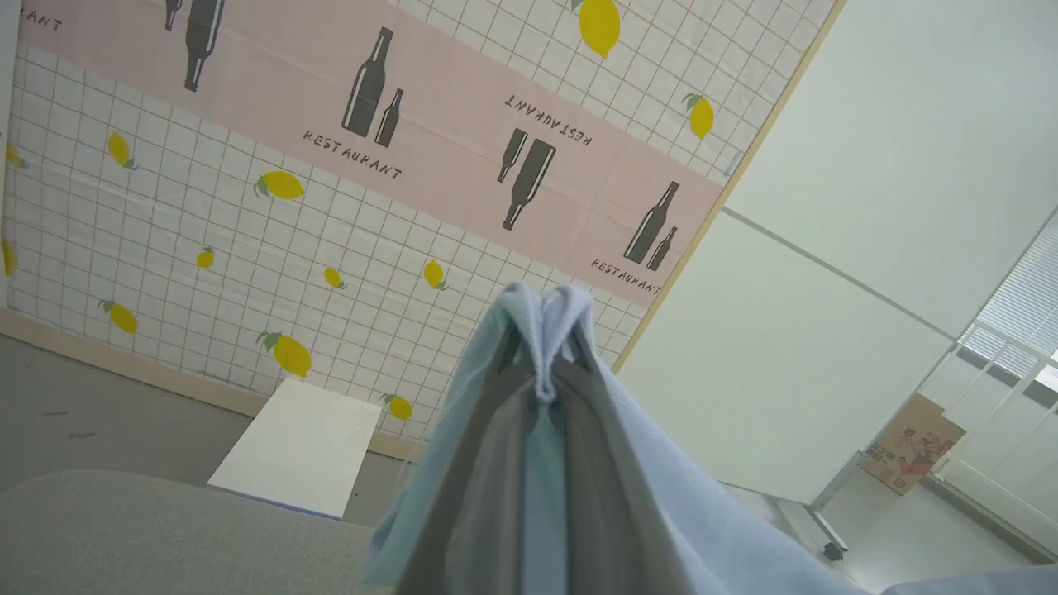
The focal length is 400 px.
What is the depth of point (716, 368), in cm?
124.2
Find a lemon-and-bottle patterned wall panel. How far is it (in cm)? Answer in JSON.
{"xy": [331, 207], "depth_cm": 75.0}
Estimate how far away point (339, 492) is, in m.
0.708
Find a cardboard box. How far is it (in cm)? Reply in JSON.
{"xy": [909, 442], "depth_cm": 227.4}
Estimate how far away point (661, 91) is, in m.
0.746
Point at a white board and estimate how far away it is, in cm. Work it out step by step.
Pixel: (297, 446)
Opposite edges: (245, 429), (360, 466)
Size in the image = sqrt((360 - 245)**2 + (466 - 429)**2) = 121 px
True size ~ 22.1 cm
Depth = focal length * true size / size in the image = 400 * 22.1 / 121 = 73.1 cm
